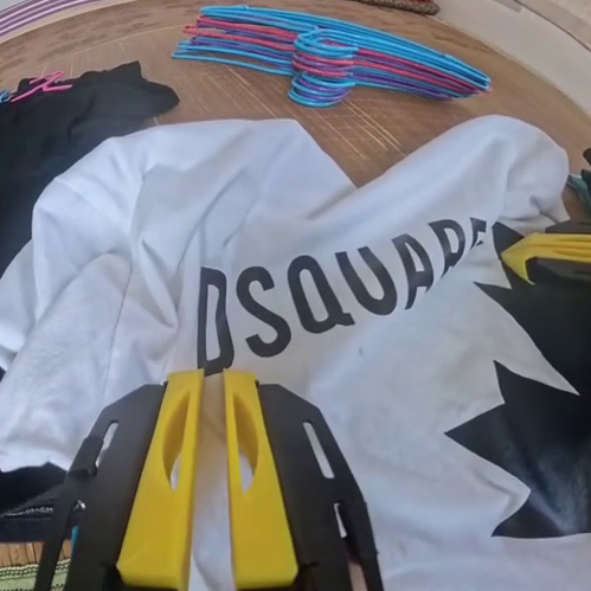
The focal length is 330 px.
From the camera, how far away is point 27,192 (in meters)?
0.232

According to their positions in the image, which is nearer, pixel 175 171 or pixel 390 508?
pixel 390 508

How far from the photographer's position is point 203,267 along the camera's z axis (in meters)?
0.184

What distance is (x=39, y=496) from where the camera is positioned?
11.6 centimetres

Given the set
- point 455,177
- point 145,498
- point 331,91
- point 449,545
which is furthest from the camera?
point 331,91

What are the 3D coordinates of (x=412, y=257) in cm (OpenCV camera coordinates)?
(7.4, -2.5, 21.0)

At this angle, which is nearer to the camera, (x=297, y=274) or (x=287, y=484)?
(x=287, y=484)

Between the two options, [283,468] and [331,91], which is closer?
[283,468]

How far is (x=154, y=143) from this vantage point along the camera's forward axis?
171 millimetres

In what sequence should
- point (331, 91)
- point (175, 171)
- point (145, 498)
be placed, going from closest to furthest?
point (145, 498)
point (175, 171)
point (331, 91)

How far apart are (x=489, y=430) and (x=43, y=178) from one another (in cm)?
39.2

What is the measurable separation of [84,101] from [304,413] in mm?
351

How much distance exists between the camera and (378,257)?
20.9 cm

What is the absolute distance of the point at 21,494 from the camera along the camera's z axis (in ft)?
0.373

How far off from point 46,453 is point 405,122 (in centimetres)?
47.7

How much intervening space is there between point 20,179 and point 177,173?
200 millimetres

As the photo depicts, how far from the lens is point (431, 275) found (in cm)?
21.1

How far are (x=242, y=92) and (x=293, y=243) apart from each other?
0.304 meters

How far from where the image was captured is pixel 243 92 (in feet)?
1.293

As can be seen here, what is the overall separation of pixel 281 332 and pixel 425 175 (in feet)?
0.515

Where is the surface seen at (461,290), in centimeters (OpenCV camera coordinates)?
(11.7, -0.7, 22.8)

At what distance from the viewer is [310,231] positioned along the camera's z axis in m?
0.204

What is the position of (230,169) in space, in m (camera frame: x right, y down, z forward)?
(-0.034, -0.073, 0.186)
